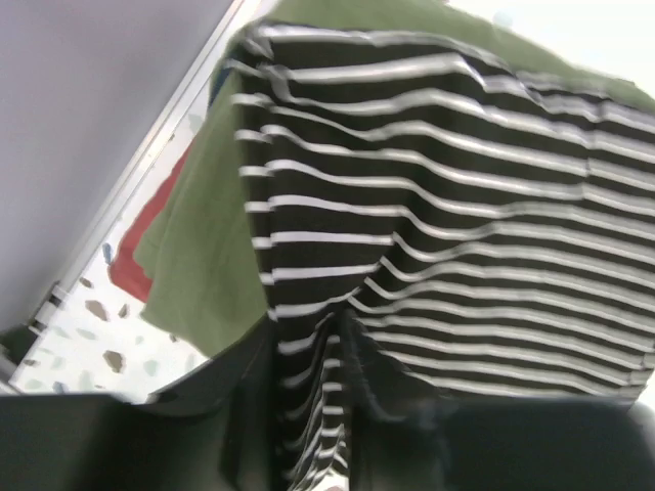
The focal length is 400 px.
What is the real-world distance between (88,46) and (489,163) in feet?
0.687

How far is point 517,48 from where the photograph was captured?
0.180 metres

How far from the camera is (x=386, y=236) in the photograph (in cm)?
16.3

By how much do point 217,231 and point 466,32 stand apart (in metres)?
0.151

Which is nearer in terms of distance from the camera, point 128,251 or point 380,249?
point 380,249

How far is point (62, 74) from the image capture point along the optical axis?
20.5cm

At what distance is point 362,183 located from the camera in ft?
0.513

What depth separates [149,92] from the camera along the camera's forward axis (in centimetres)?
27.0

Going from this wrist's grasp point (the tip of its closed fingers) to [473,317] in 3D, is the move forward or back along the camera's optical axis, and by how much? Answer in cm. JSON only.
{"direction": "forward", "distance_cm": 3.9}

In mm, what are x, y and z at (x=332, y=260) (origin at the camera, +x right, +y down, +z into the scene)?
(-1, 4, 147)

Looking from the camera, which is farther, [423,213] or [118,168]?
[118,168]

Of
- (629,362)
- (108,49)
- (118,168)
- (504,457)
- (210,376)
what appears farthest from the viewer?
(118,168)

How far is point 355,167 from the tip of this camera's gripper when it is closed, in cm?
5.9

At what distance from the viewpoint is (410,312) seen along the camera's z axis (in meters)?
0.185

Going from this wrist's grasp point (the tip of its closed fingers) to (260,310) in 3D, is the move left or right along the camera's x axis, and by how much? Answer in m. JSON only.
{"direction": "left", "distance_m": 0.030}

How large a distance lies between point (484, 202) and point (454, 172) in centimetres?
1.9

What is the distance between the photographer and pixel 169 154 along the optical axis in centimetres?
28.1

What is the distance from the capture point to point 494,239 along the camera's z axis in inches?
7.01

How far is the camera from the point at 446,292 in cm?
18.4

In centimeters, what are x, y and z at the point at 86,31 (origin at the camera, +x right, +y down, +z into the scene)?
(-12.5, -11.0, 19.9)

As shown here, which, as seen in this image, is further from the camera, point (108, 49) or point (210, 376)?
point (108, 49)

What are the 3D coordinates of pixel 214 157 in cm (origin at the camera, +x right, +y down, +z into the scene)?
(-5.6, -4.3, 18.5)

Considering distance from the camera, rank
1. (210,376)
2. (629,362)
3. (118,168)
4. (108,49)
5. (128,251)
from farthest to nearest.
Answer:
(118,168) > (128,251) > (108,49) > (629,362) > (210,376)

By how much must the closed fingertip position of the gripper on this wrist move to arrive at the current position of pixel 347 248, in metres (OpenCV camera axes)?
(0.013, -0.025, 0.003)

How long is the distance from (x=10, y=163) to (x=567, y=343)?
1.008ft

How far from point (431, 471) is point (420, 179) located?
140 mm

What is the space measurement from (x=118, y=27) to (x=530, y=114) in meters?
0.213
